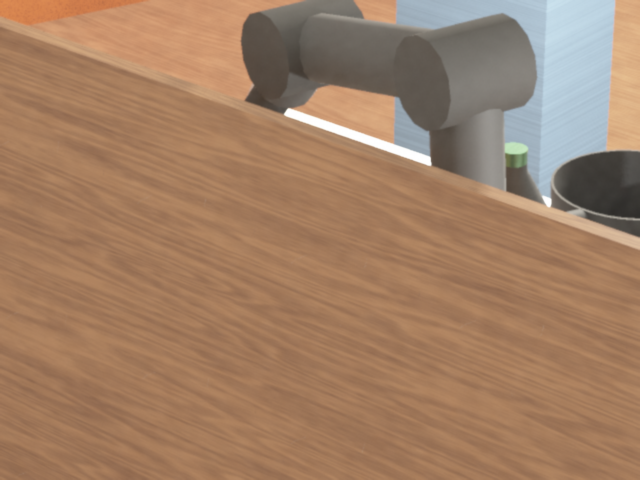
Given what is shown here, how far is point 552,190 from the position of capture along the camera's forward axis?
3.196 m

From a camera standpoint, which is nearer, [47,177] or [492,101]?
[492,101]

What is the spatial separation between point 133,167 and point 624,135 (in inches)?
113.94

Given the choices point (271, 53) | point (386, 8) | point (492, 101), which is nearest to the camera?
point (492, 101)

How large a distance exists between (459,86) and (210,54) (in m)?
3.441

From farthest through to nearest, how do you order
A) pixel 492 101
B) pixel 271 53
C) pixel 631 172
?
pixel 631 172
pixel 271 53
pixel 492 101

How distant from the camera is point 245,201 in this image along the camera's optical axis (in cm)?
265.0

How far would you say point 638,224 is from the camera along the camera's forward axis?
122.82 inches

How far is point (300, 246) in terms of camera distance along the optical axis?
2621 millimetres

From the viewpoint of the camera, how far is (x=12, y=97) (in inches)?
111.49

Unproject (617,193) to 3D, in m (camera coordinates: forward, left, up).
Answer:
(3.317, -0.377, 0.059)

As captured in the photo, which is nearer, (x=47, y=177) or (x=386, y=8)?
(x=47, y=177)

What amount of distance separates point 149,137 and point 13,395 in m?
0.455

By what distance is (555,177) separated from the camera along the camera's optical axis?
323.5 cm

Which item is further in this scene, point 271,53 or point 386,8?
point 386,8

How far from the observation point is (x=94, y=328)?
287.9 cm

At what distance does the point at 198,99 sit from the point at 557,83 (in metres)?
1.552

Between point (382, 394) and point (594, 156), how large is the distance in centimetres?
77.0

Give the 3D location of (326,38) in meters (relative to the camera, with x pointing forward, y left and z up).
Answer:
(2.693, -0.007, 0.207)

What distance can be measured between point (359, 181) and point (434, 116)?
97 mm

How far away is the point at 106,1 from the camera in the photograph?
6128 mm

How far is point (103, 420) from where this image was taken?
2926mm

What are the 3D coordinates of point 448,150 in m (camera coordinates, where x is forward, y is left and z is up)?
(2.542, -0.125, 0.087)
